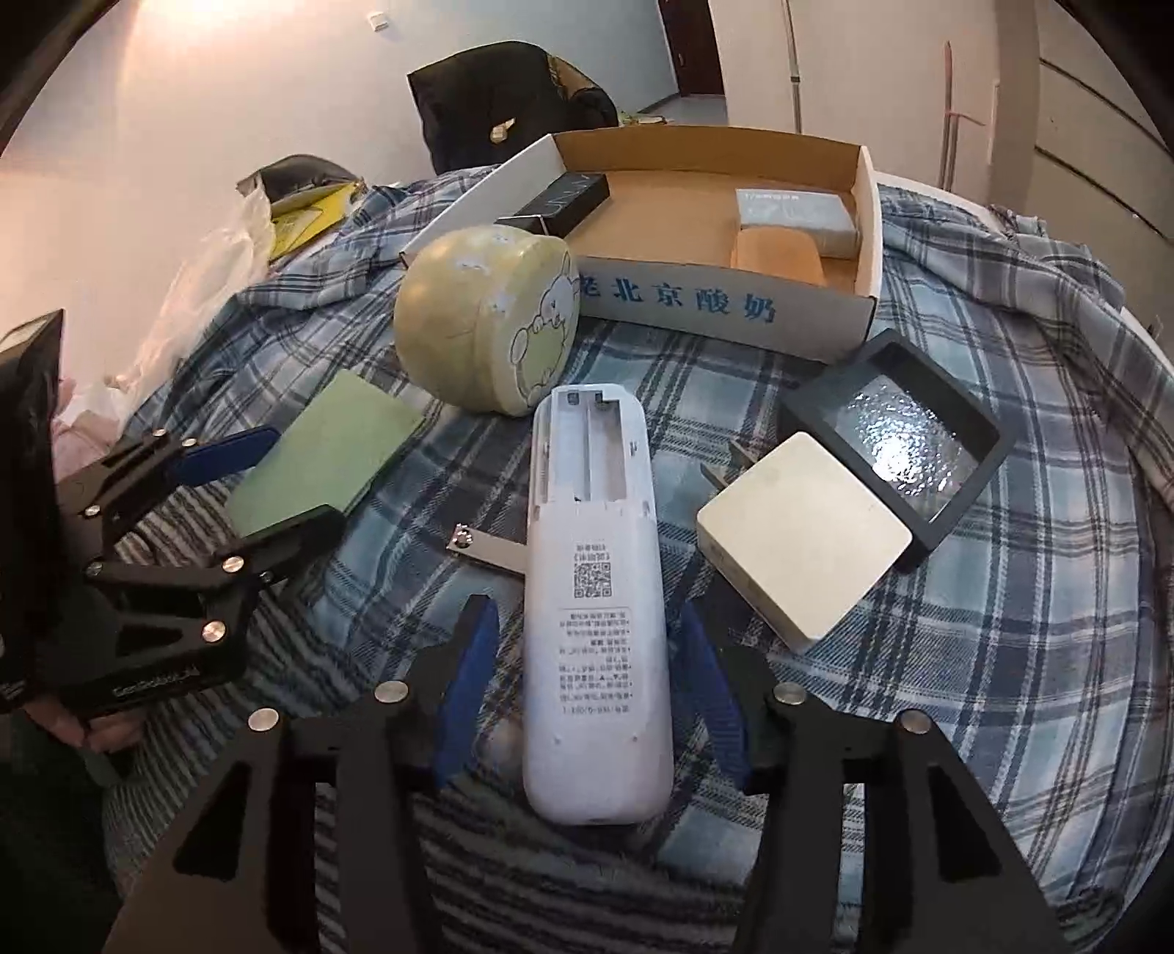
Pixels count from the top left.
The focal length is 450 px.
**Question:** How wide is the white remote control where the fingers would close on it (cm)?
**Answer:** 3.7 cm

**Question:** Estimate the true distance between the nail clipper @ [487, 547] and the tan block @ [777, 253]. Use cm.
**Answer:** 17.8 cm

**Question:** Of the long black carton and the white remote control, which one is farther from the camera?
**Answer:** the long black carton

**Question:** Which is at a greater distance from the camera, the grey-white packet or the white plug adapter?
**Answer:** the grey-white packet

